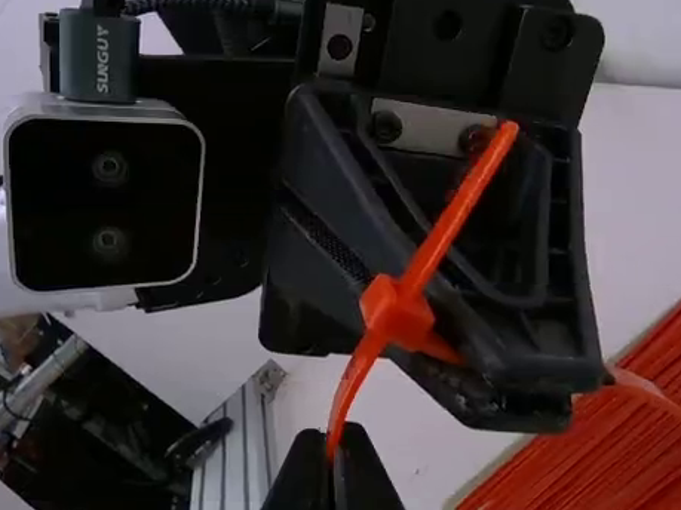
Can you estimate how far point (383, 291) is from point (215, 438)?
A. 0.305m
B. 0.489m
C. 0.785m
D. 0.190m
C
What's the distance from my viewpoint to point (383, 291)?
A. 0.169m
B. 0.082m
B
Give the 3D distance separating point (123, 258) and point (97, 353).
A. 3.264m
B. 10.312m
C. 1.837m
D. 5.802m
C
How far do you reckon point (327, 119) is from point (672, 34)?
A. 0.152m
B. 0.685m
C. 0.323m
B
Depth estimate for point (327, 119), please.
A. 0.115m
B. 0.192m
C. 0.319m
A
Need the closer of point (123, 258) and point (97, 353) to the camera.
A. point (97, 353)
B. point (123, 258)
B
Depth-wise, point (215, 438) or point (672, 34): which comes first?
A. point (215, 438)
B. point (672, 34)
B
What's the camera depth reading for point (442, 28)?
A. 0.132m
B. 0.072m
A
